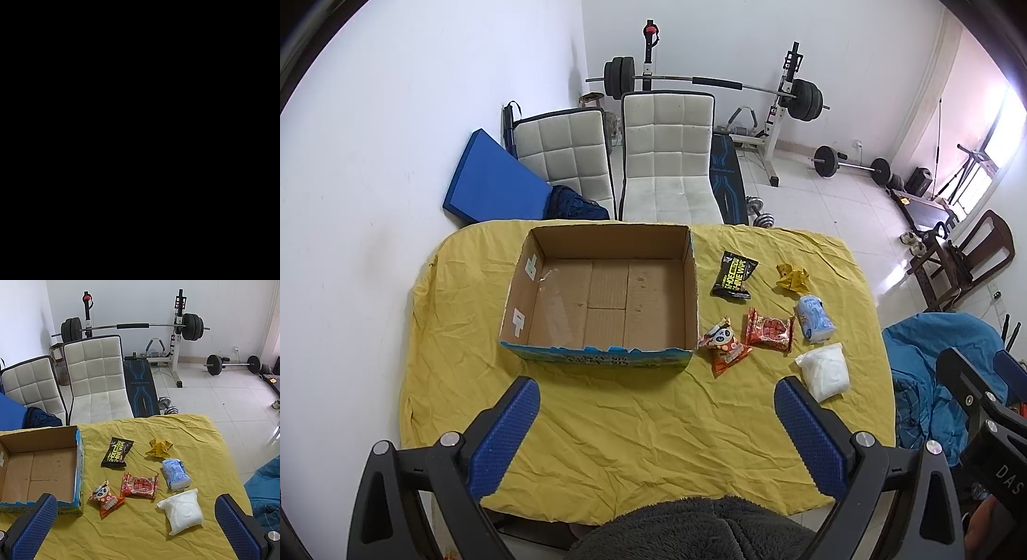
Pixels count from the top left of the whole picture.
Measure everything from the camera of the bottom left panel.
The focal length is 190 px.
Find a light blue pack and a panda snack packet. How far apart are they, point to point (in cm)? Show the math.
Light blue pack: at (175, 473), depth ≈ 57.3 cm
Panda snack packet: at (107, 498), depth ≈ 52.9 cm
Gap in the image plane ≈ 21.8 cm
Depth gap = 57.3 - 52.9 = 4.4 cm
Distance = √(gap in the image plane² + depth gap²) = √(21.8² + 4.4²) = 22.2 cm
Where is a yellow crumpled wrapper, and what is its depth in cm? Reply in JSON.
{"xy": [159, 447], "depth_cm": 63.9}
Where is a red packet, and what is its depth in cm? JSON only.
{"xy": [139, 485], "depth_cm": 57.2}
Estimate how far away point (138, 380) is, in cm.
182.9
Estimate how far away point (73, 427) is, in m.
0.569
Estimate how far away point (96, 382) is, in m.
1.268
